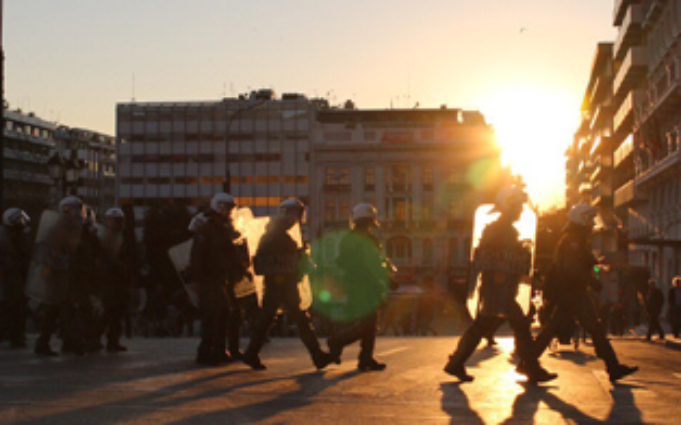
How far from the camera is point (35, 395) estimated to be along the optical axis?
935 cm

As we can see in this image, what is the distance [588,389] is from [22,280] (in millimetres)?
8867

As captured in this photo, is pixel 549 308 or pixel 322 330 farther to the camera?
pixel 322 330

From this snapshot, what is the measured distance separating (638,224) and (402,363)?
5497 centimetres

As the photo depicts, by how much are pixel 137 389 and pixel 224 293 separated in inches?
154

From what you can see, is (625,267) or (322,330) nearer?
(322,330)

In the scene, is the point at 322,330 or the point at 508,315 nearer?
the point at 508,315

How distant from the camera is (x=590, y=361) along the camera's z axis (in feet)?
63.9

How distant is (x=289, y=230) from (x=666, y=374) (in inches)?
183

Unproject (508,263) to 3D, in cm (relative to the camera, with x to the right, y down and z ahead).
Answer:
(162, 49, 1242)

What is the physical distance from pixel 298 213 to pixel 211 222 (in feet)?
3.10

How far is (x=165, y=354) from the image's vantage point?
642 inches

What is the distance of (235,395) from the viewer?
9.85 metres

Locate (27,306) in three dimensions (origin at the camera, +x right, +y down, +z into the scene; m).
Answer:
(-4.20, 1.27, 17.76)

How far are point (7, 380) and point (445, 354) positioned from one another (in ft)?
29.2

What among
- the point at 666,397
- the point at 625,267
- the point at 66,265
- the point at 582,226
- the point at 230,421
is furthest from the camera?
the point at 625,267

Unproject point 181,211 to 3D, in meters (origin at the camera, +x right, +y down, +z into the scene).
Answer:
(-8.94, -0.07, 73.58)

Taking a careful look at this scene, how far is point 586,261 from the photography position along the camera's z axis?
1267 cm

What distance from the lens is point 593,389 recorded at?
11436mm

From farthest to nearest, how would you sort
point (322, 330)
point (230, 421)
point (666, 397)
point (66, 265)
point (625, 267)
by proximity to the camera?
point (625, 267)
point (322, 330)
point (66, 265)
point (666, 397)
point (230, 421)

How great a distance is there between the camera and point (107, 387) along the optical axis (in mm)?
10359

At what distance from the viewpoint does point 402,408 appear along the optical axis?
9.08m

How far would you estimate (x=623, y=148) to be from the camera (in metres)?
77.7
